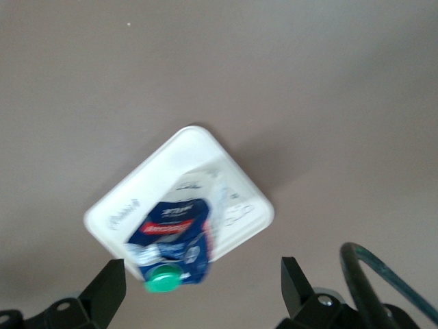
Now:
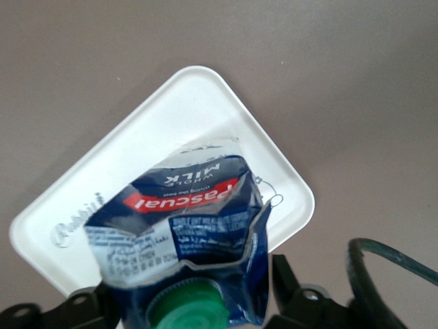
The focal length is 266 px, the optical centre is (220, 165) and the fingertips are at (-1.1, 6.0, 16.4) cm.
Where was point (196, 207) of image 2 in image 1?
[172, 234]
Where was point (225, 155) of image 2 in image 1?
[197, 197]
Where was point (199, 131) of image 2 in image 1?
[195, 165]
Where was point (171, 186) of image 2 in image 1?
[167, 216]
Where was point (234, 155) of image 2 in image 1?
[201, 199]
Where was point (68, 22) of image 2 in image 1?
[113, 96]
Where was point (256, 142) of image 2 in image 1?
[233, 172]
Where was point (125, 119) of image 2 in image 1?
[149, 156]
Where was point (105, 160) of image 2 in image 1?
[137, 180]
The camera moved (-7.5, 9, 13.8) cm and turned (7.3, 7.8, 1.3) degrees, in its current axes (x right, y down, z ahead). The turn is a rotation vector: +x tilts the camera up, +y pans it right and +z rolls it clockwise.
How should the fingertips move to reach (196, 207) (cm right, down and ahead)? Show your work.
In image 1: (172, 234)
Lens distortion: small
Corrected for the turn = (172, 234) rotated by (-7.3, -7.8, -1.3) degrees = (132, 276)
Shift in y = 276 − 207 = 69 px
Pixels from centre = 276 − 165 = 111 px
Depth = (focal length × move down − pixels from centre × move ahead) ÷ shift = (266 × 9 − 111 × 13.8) ÷ 69 = (2394 − 1531.8) ÷ 69 = 862.2 ÷ 69 = 12.5 cm
Right of the camera = (x − centre x) × depth ÷ focal length = (196 − 220) × 12.5 ÷ 266 = -1.1 cm
Down from the camera = (y − centre y) × depth ÷ focal length = (207 − 165) × 12.5 ÷ 266 = 2.0 cm
From the fingertips = (right, down, depth) − fingertips = (-1.1, 2.0, 12.5) − (-1.1, 6.0, 16.4) = (0.0, -4.0, -3.9) cm
Would the fingertips close on that exact spot? no
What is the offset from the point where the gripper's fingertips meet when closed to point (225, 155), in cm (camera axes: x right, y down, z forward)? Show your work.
In image 1: (197, 197)
Lens distortion: small
Corrected for the turn = (197, 197) rotated by (-7.3, -7.8, -1.3) degrees = (160, 234)
Shift in y = 234 − 155 = 79 px
Pixels from centre = 234 − 165 = 69 px
Depth = (focal length × move down − pixels from centre × move ahead) ÷ shift = (266 × 9 − 69 × 13.8) ÷ 79 = (2394 − 952.2) ÷ 79 = 1441.8 ÷ 79 = 18.3 cm
Right of the camera = (x − centre x) × depth ÷ focal length = (225 − 220) × 18.3 ÷ 266 = 0.3 cm
Down from the camera = (y − centre y) × depth ÷ focal length = (155 − 165) × 18.3 ÷ 266 = -0.7 cm
From the fingertips = (right, down, depth) − fingertips = (0.3, -0.7, 18.3) − (-1.1, 6.0, 16.4) = (1.4, -6.7, 1.9) cm
Would the fingertips close on that exact spot? no
